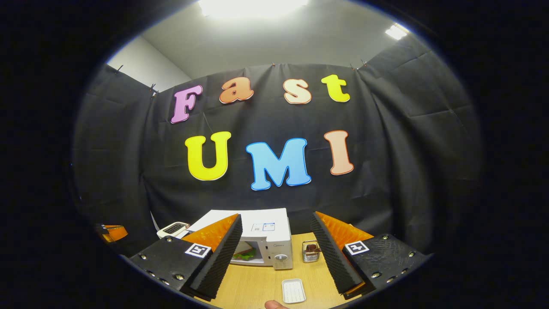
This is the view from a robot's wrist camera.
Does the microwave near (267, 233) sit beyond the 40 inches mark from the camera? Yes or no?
no

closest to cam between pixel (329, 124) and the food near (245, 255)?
the food near (245, 255)

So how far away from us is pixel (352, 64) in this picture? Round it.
roughly 81 centimetres

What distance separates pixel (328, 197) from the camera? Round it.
roughly 74 centimetres

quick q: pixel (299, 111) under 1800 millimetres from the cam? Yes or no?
yes

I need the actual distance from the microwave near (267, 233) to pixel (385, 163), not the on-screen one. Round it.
roughly 87 centimetres

